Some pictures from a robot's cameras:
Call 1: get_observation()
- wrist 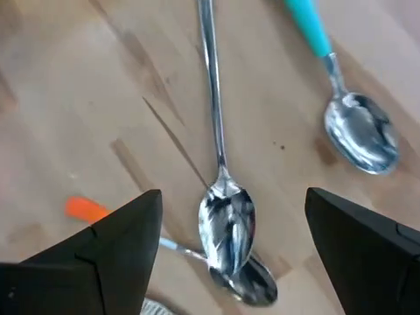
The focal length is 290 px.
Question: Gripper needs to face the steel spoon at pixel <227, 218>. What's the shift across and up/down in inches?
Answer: 0.0 left / 2.0 down

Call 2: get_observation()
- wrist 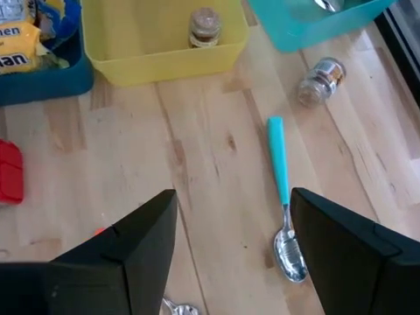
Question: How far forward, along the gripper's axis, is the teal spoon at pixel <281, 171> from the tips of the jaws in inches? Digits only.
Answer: 8.6

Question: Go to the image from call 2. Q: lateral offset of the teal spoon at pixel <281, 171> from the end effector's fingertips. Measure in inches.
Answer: 2.8 right

